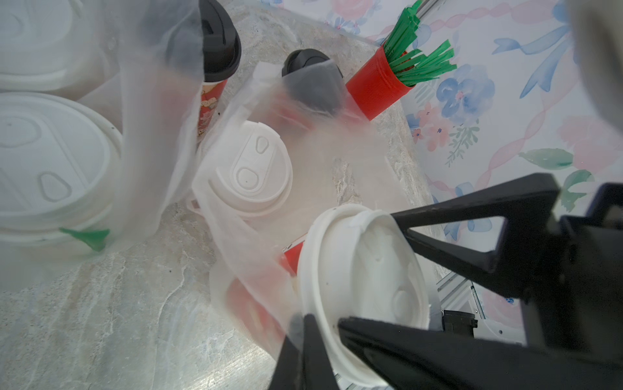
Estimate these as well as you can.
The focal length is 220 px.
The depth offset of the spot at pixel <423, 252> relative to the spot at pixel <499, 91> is -42 centimetres.
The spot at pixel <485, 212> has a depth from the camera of 11 centimetres.
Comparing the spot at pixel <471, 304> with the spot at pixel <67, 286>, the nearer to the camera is the spot at pixel <67, 286>.
